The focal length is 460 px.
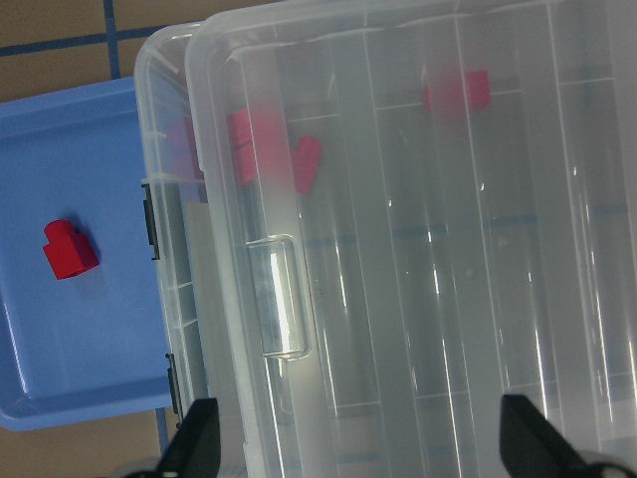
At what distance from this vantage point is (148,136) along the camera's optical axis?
31.8 centimetres

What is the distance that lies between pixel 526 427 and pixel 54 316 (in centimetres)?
50.6

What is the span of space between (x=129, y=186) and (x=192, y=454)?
41.9 cm

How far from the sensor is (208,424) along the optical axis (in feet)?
0.435

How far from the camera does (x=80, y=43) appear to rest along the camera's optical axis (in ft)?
1.580

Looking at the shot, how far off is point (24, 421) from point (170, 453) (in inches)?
18.72

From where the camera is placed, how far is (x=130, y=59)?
0.482m

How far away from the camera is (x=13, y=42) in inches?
18.98

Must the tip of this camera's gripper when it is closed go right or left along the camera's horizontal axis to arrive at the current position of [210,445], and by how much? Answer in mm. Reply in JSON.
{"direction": "left", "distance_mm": 45}

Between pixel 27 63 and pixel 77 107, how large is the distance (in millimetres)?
84

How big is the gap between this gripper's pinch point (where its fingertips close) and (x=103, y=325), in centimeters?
41.7

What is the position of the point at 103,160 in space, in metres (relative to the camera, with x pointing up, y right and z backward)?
(0.084, -0.229, -0.485)

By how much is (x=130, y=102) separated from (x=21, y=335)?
27.8 centimetres

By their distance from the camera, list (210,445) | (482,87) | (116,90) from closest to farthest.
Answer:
(210,445) → (482,87) → (116,90)

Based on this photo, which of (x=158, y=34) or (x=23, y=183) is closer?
(x=158, y=34)

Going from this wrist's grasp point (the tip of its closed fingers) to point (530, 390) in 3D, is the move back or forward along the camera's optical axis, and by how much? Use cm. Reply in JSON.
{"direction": "forward", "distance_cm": 14.4}

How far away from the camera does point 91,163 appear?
1.593 feet

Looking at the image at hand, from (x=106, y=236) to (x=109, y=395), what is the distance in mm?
170

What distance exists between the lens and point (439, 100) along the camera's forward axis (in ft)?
0.998

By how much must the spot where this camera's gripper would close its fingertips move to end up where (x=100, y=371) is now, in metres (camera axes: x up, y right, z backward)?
(-0.084, -0.251, -0.338)

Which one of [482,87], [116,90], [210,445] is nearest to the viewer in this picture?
[210,445]

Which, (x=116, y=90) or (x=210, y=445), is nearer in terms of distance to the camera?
(x=210, y=445)

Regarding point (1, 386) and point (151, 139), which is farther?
point (1, 386)

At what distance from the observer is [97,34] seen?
18.95 inches

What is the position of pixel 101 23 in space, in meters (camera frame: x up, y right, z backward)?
(0.227, -0.230, -0.480)

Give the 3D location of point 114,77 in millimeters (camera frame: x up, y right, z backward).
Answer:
(171, -216, -483)

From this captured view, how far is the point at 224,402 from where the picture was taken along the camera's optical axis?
34.4 cm
